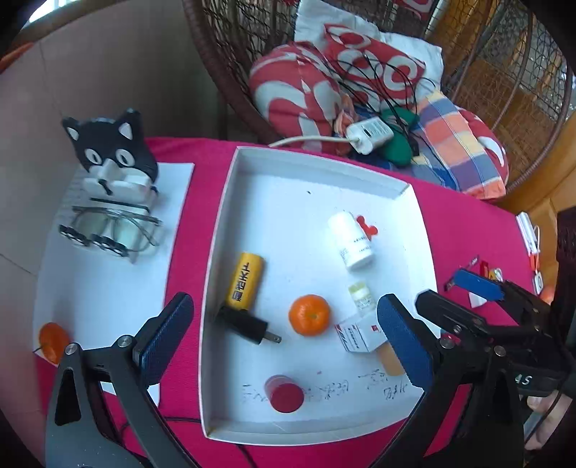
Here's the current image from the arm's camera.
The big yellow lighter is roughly 2.6 centimeters across.
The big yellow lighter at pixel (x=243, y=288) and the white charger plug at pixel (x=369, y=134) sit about 32.1 centimeters from each other.
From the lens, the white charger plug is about 33.7 centimeters away.
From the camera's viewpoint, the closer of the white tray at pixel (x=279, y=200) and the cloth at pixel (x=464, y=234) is the white tray.
